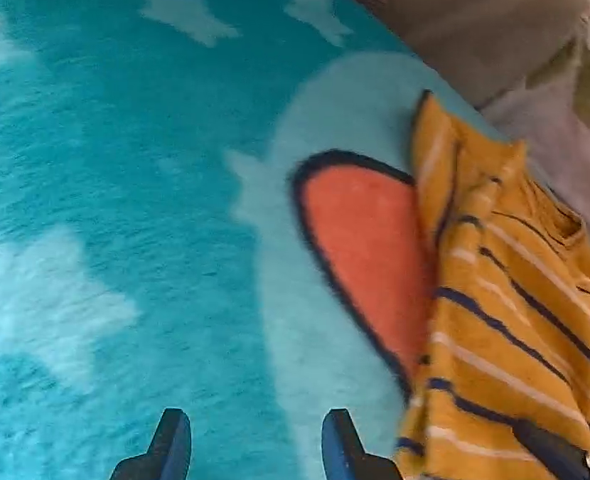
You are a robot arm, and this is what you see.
the teal star blanket at (15,172) camera depth (inches): 5.0
point (429,236) vs point (243,382) nearer camera: point (243,382)
real distance the teal star blanket at (15,172) to point (429,236) (inches): 8.2
point (84,437) or point (88,220) in front: point (84,437)
camera depth of point (437,230) (inches): 9.5
point (394,112) depth (inches): 11.2
point (589,63) depth estimate (inches): 12.1
point (589,63) to point (437,230) dist (inches): 10.1
